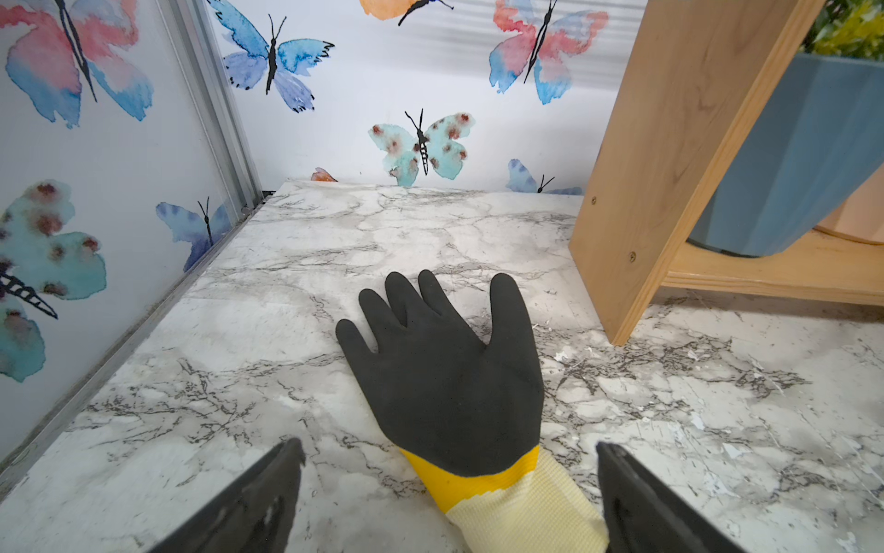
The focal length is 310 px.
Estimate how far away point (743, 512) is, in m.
0.185
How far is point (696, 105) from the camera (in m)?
0.191
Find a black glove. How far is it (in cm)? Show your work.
Location: (452, 392)
Edge pixels: (362, 389), (536, 354)
Apparent size = sqrt((536 - 362)**2 + (389 - 354)**2) = 177 px
Real size ~ 12.0 cm
Depth = focal length * real size / apparent size = 310 * 12.0 / 177 = 21.0 cm
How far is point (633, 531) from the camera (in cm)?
8.1
